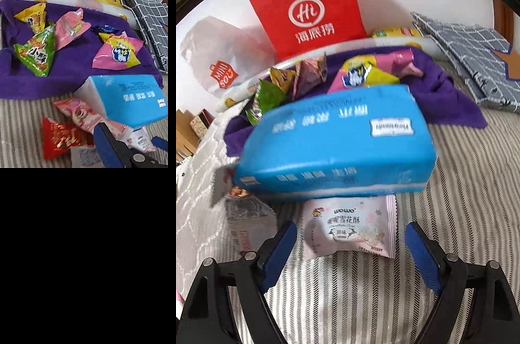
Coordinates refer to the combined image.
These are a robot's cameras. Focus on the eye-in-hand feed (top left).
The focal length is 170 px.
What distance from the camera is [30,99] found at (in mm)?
227

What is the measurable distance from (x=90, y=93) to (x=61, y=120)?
0.058m

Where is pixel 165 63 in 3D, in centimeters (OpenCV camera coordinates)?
(22.6, -5.3, 41.2)

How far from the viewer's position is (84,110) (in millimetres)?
210

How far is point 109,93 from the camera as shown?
0.728 feet

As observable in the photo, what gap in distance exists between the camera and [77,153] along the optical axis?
18.4 centimetres

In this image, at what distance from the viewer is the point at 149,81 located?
284 millimetres

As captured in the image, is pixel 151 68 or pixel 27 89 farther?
pixel 151 68

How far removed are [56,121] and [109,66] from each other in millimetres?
153

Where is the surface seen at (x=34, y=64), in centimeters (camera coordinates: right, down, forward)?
(-7.4, -3.0, 24.2)

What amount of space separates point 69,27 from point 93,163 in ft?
0.741

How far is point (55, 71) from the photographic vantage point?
273mm

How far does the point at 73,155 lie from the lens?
186 millimetres

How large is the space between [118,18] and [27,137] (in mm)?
384

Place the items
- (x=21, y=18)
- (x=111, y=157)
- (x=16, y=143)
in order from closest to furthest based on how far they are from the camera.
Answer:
1. (x=111, y=157)
2. (x=16, y=143)
3. (x=21, y=18)

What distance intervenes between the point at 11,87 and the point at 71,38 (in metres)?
0.143

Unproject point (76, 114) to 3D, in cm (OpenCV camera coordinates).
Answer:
(-0.9, 3.9, 21.0)

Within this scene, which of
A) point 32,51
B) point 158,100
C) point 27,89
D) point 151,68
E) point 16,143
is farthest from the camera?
point 151,68

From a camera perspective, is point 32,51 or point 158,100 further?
point 158,100

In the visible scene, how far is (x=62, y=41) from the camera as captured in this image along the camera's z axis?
29.7cm

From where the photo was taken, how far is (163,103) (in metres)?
0.271

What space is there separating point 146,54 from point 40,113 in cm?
29.1

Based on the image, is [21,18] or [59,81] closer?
[59,81]
